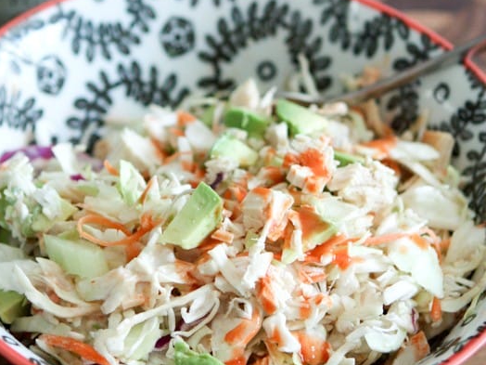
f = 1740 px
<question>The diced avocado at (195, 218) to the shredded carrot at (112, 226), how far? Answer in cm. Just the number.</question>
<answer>3.2</answer>
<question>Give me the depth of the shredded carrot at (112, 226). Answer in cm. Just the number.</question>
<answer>57.3</answer>
